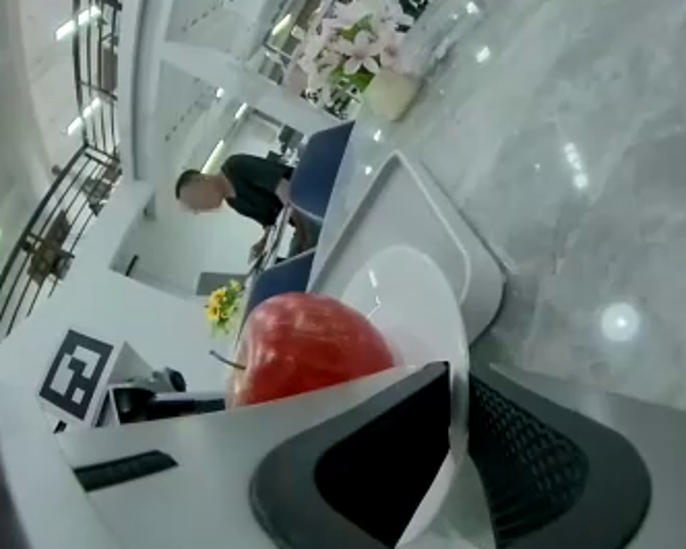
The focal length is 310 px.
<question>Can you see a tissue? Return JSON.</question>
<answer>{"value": false}</answer>
